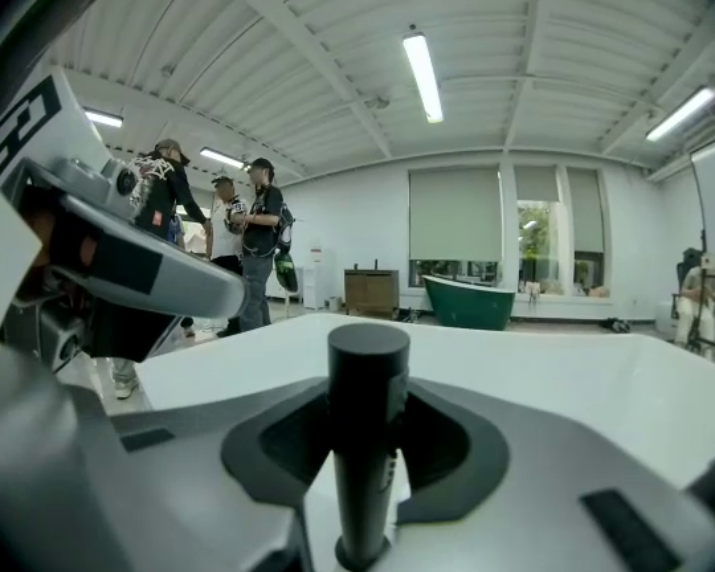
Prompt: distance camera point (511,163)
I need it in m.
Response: 2.31

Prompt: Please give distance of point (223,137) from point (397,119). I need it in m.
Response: 2.54

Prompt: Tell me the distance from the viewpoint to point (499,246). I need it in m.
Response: 2.68

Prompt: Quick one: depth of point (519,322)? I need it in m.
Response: 2.45

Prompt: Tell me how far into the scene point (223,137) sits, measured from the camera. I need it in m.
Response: 2.20

